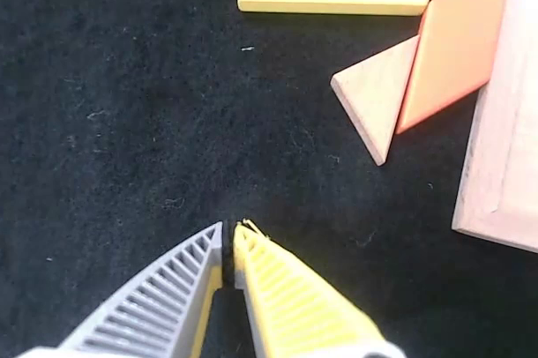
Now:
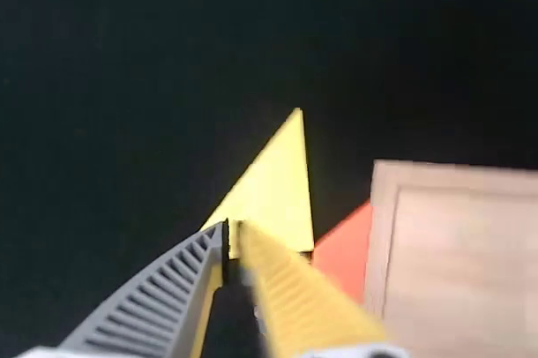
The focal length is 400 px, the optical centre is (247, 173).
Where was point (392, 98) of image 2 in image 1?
out of view
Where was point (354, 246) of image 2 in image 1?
[480, 14]
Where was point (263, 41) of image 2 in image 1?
out of view
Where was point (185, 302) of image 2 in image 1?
on the gripper
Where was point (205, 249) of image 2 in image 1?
on the gripper
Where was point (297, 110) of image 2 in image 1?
out of view
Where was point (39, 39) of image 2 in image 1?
out of view
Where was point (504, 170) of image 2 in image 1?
out of view
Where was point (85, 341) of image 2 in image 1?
on the gripper
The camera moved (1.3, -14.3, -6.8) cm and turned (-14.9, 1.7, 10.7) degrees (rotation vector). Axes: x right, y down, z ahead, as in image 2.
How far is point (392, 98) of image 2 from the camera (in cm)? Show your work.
Match in image 1: out of view, so can't triangulate
Depth by eye ~ 19.0 cm
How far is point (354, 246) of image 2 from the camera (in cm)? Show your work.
Match in image 1: (480, 14)
Lens distortion: small
With the camera's turn undone = (480, 14) rotated by (14.9, -1.7, -10.7) degrees = (454, -168)
Parallax in y = -168 - 246 = -414 px
Pixels from centre = -168 - 173 = -341 px
Depth = (focal length * move down - pixels from centre * move ahead) / parallax = (400 * (-14.3) - (-341) * (-6.8)) / (-414) = (-5720 - 2318.8) / (-414) = -8038.8 / (-414) = 19.4 cm
